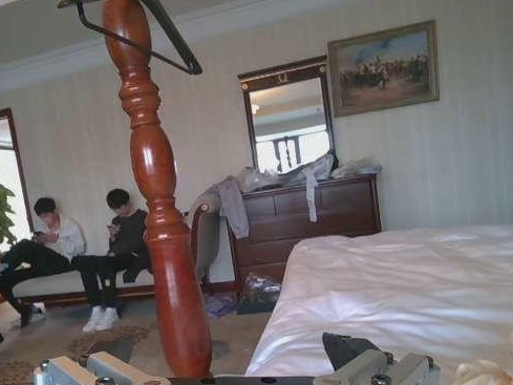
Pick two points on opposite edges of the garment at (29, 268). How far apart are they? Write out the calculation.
Actual size ~ 56.5 cm
Opposite edges: (1, 294), (50, 250)
Apparent size = sqrt((50 - 1)**2 + (294 - 250)**2) = 66 px
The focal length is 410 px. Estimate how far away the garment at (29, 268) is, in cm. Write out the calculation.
Distance from the camera = focal length * actual size / apparent size = 410 * 56.5 / 66 = 351.0 cm
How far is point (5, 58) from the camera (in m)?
3.977
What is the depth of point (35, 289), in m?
3.578
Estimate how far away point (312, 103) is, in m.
3.496
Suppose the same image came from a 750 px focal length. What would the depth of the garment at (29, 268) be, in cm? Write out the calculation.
Distance from the camera = focal length * actual size / apparent size = 750 * 56.5 / 66 = 642.0 cm
